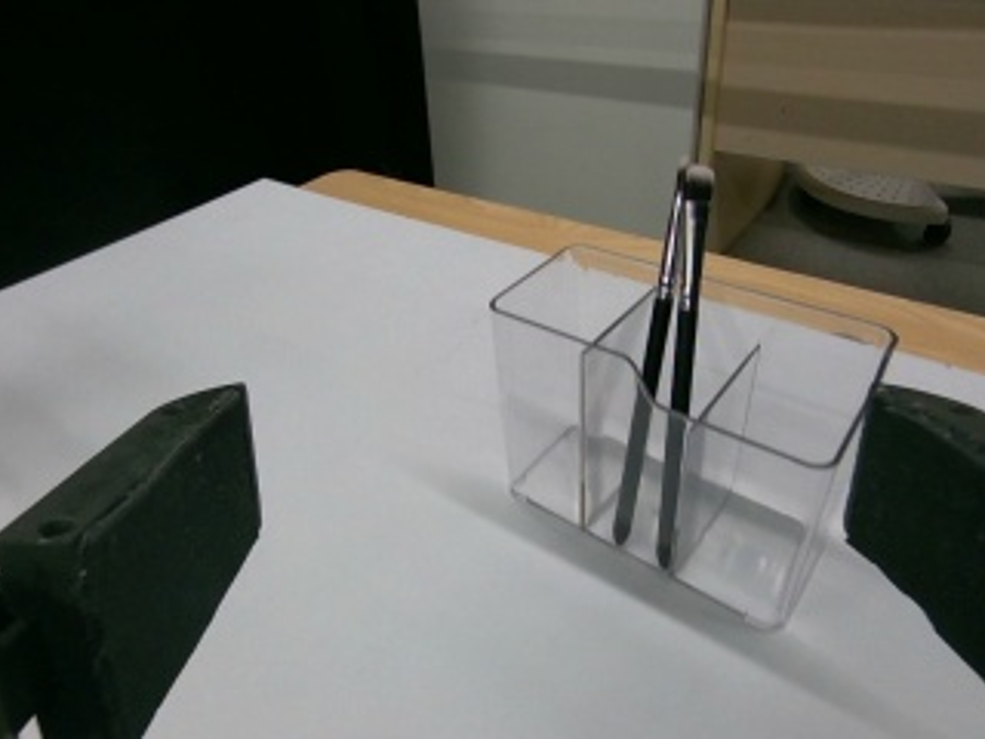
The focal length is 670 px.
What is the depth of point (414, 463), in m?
0.33
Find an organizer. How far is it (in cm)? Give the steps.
Location: (792, 358)
Endpoints: (501, 362), (831, 480)
Size in pixels = √((831 − 501)² + (480 − 362)²) = 350 px
Real size ≈ 12.1 cm
Distance = focal length × real size / size in pixels = 670 × 12.1 / 350 = 23.2 cm
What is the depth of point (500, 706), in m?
0.23
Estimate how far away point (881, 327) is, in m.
0.21
